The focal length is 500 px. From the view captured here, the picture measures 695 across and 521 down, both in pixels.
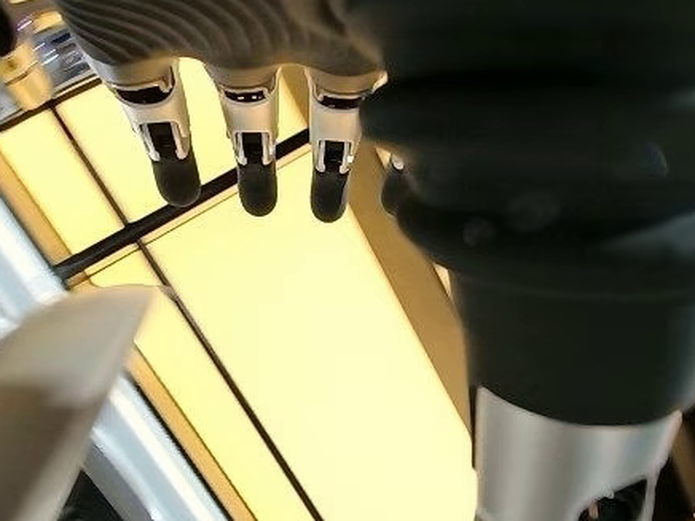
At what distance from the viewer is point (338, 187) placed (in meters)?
0.183

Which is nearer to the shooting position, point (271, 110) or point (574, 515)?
point (574, 515)

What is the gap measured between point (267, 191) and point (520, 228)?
137 mm

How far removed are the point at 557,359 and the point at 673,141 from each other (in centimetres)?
2.7

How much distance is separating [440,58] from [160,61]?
0.070 m

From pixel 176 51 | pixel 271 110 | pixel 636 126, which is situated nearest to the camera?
pixel 636 126

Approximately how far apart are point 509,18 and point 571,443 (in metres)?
0.052

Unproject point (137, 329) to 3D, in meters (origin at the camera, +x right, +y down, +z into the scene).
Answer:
(-0.076, 0.025, 0.172)

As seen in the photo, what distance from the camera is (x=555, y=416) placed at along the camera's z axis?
68mm

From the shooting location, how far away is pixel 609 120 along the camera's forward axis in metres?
0.053

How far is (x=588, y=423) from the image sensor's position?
2.62 inches

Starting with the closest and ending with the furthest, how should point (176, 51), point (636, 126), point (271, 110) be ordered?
point (636, 126)
point (176, 51)
point (271, 110)

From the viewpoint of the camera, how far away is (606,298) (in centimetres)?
5.9

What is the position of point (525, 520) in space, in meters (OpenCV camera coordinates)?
(0.027, 0.039, 0.075)

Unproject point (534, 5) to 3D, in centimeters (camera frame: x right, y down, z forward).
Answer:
(1.7, -2.3, 5.0)

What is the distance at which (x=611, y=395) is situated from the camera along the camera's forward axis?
6.5 centimetres

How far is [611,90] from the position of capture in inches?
2.06

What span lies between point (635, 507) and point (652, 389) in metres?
0.022

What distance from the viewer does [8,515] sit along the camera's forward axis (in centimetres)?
11.0

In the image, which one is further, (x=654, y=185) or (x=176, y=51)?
(x=176, y=51)

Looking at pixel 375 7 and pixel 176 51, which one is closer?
pixel 375 7

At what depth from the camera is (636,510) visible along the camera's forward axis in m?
0.073
